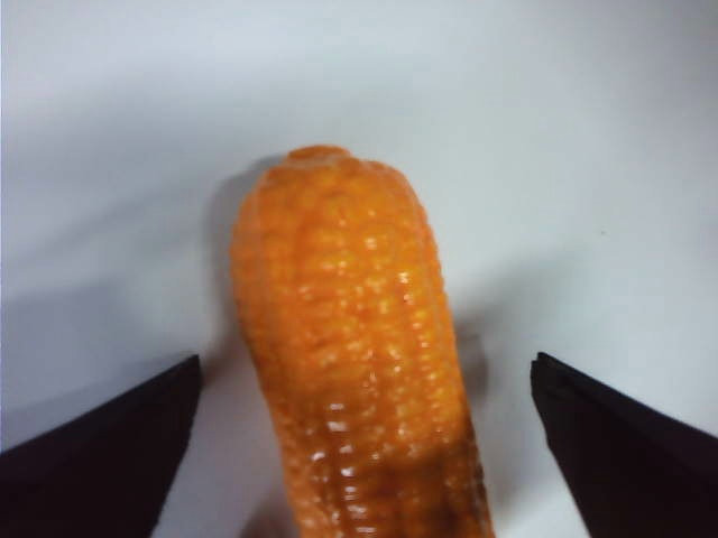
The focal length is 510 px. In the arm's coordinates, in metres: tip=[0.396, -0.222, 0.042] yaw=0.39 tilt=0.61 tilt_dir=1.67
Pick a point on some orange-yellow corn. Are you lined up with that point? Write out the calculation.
Orange-yellow corn: at (359, 371)
Where the gripper would land, going straight down: (367, 372)
Offset right in the picture ~ -0.008 m
Offset up in the picture ~ 0.000 m
Picture right, in the arm's axes = (cos(yaw), sin(yaw)) = (cos(0.39), sin(0.39)) = (0.925, 0.380)
Picture up, in the arm's axes = (-sin(yaw), cos(yaw)) = (-0.380, 0.925)
Move = offset right * picture right + offset up * picture up = -0.008 * (0.925, 0.380) + 0.000 * (-0.380, 0.925) = (-0.007, -0.003) m
New position = tip + move = (0.396, -0.222) + (-0.007, -0.003) = (0.389, -0.225) m
Distance to move = sqrt((-0.007)**2 + (-0.003)**2) = 0.008 m
Lined up (within 0.02 m)? 0.008 < 0.02, so yes
